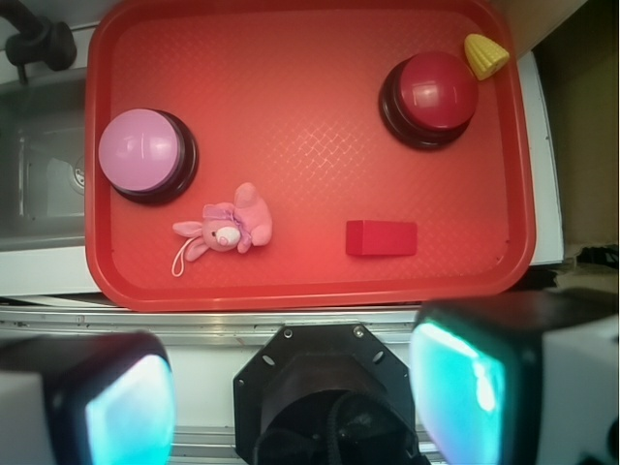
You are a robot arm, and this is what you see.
the pink button near column 143, row 153 camera depth	252 mm
the toy near column 229, row 228 distance from viewpoint	256 mm
the point at column 304, row 352 range from camera	254 mm
